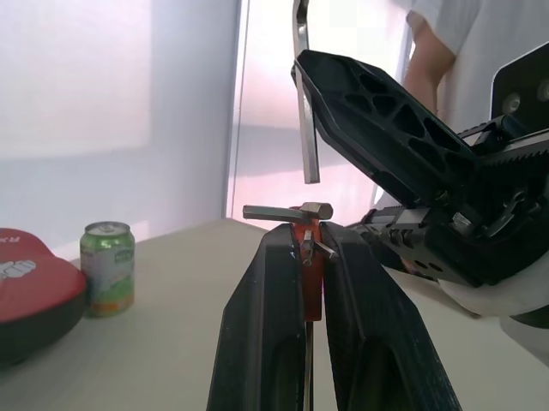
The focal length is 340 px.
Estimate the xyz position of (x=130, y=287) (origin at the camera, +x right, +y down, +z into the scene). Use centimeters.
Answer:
(-20.0, 11.1, 46.5)

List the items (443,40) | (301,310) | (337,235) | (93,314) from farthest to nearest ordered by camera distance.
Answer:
(443,40) → (93,314) → (337,235) → (301,310)

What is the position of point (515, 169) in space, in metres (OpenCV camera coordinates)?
(0.072, -0.011, 0.100)

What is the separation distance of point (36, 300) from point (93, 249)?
0.087m

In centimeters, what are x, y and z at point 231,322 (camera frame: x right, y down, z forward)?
(-0.8, 2.2, 6.3)

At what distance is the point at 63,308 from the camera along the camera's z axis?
35.7 cm

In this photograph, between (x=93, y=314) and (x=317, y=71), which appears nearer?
(x=317, y=71)

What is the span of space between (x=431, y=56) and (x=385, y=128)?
712mm

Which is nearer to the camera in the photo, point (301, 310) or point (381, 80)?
point (301, 310)

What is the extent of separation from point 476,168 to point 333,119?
4.8cm

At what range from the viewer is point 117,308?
0.450m

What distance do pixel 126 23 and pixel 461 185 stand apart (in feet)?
2.725

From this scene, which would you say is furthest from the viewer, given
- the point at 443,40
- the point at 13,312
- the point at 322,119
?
the point at 443,40

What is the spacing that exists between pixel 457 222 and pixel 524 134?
0.122ft

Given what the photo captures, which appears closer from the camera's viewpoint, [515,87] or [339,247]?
[339,247]

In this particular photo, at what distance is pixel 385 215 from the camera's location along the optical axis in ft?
0.457

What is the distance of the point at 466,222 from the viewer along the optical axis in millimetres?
106

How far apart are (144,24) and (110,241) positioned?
0.577m

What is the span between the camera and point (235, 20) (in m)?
0.976

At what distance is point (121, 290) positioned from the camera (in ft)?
1.481

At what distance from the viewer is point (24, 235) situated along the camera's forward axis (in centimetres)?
46.4

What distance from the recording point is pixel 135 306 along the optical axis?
47.1 centimetres

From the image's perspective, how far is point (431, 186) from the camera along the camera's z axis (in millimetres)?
105
